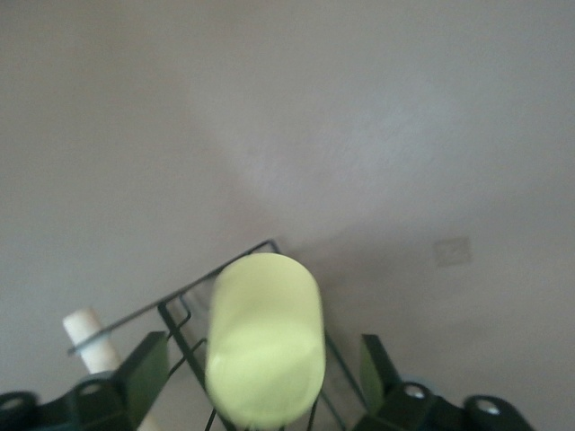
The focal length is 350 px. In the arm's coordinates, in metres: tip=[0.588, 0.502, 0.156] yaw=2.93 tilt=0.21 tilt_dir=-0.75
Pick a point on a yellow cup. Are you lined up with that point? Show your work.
Yellow cup: pixel (265, 337)
Where the gripper would land: (267, 342)
Error right in the image ≈ -0.001 m
Error up in the image ≈ 0.002 m
Image right, in the arm's axes = (cos(yaw), sin(yaw)) = (cos(2.93), sin(2.93)) = (-0.978, 0.210)
Image up, in the arm's axes = (-sin(yaw), cos(yaw)) = (-0.210, -0.978)
Move = error right × image right + error up × image up = -0.001 × (-0.978, 0.210) + 0.002 × (-0.210, -0.978) = (0.001, -0.002) m
Target = tip + move = (0.588, 0.502) + (0.001, -0.002) = (0.589, 0.500) m
Distance to move = √(0.001² + (-0.002)²) = 0.002 m
Lined up (within 0.02 m)? 0.002 < 0.02, so yes
